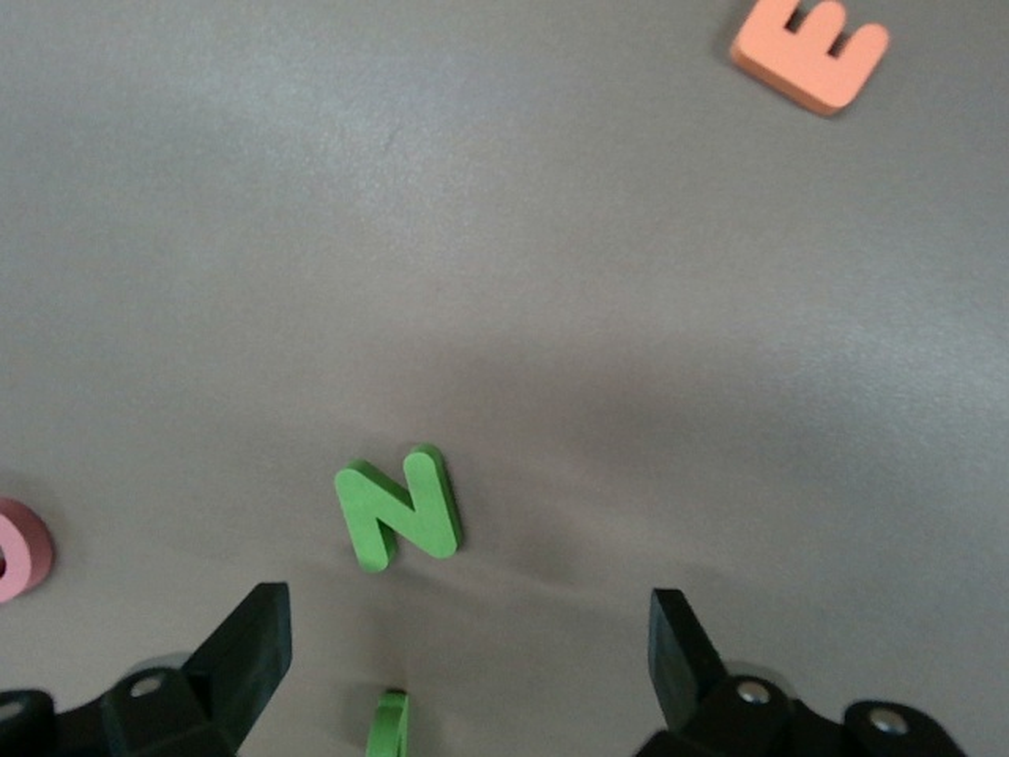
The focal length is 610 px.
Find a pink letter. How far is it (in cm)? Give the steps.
Pixel: (19, 549)
Opposite edges: (27, 507), (27, 592)
Size in pixels = 592 - 507 = 85 px
True size ≈ 2.5 cm
Depth = focal length · true size / size in pixels = 610 · 2.5 / 85 = 17.9 cm
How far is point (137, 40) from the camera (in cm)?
15.8
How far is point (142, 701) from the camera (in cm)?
10.0
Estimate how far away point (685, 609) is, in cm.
13.6
